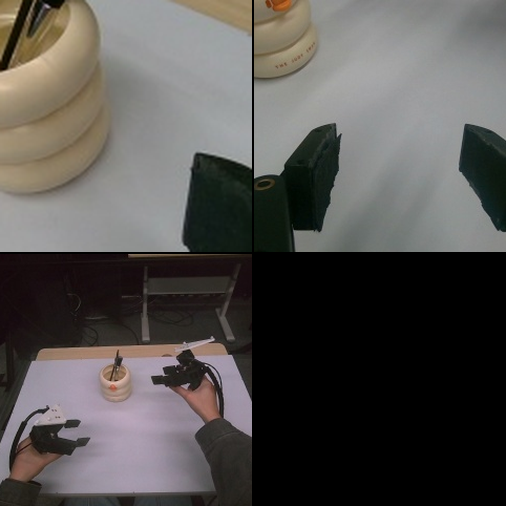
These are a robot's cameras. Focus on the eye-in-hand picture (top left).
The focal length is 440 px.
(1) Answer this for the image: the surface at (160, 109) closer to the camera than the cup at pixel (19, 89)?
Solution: no
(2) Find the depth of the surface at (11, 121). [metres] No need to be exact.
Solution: approx. 0.21 metres
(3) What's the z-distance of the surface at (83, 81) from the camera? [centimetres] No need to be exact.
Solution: approx. 23 centimetres
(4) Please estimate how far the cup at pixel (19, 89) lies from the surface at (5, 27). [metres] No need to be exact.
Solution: approx. 0.09 metres
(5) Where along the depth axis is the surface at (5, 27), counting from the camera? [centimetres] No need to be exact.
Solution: approx. 27 centimetres
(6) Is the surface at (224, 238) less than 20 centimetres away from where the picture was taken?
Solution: yes
